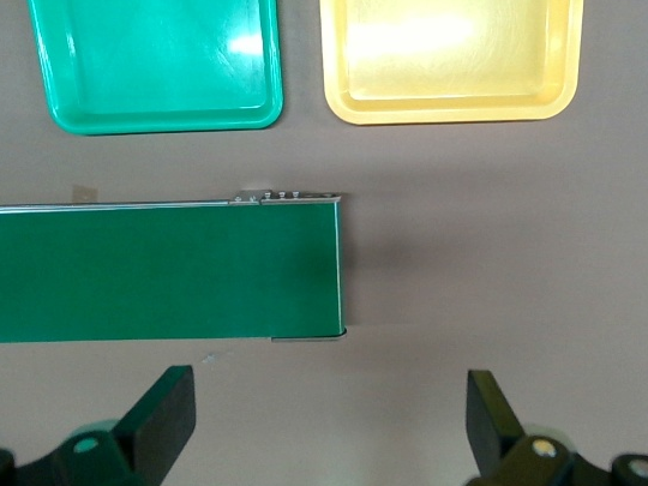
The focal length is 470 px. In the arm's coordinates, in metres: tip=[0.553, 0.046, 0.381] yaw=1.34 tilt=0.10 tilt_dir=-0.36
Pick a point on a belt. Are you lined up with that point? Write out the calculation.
Belt: at (159, 270)
Where the gripper would land: (356, 194)
Offset right in the picture ≈ -0.209 m
Offset up in the picture ≈ -0.067 m
Picture right, in the arm's axes = (cos(yaw), sin(yaw)) = (cos(1.34), sin(1.34)) = (0.229, 0.973)
Picture up, in the arm's axes = (-sin(yaw), cos(yaw)) = (-0.973, 0.229)
Move = offset right × picture right + offset up × picture up = -0.209 × (0.229, 0.973) + (-0.067) × (-0.973, 0.229) = (0.017, -0.219) m
New position = tip + move = (0.553, 0.046) + (0.017, -0.219) = (0.570, -0.173) m
Distance to move = √(0.017² + (-0.219)²) = 0.220 m
Lined up (within 0.02 m)? 0.220 ≥ 0.02, so no
